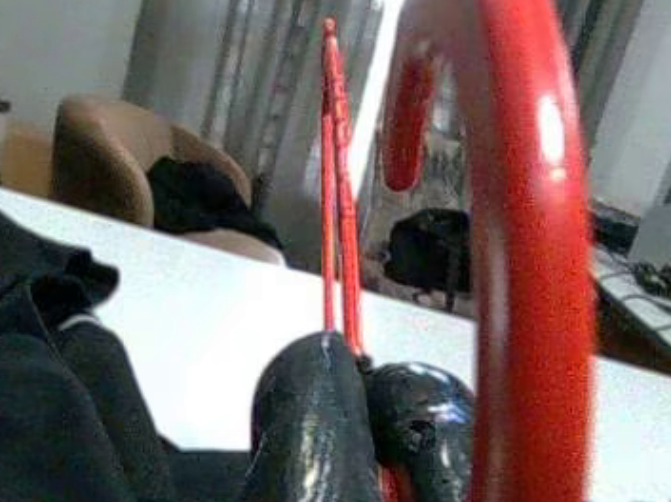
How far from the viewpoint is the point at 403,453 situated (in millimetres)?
75

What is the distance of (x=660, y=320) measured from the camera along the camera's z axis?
1.18 m

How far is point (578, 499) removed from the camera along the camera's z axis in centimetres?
6.5

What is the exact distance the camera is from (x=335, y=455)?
0.216 ft

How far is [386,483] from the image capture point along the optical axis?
0.247 feet

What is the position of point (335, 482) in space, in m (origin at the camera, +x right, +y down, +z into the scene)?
(0.000, 0.020, 0.064)

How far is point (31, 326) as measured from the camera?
306 millimetres

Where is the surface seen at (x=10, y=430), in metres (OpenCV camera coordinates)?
(-0.102, 0.056, 0.233)

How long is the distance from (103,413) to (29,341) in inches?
1.64

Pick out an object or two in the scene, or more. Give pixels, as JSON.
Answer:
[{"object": "hook", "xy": [504, 312]}]

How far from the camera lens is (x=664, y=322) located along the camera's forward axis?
116.6 cm

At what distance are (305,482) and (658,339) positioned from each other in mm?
1100

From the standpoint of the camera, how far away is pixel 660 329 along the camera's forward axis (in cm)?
110.5
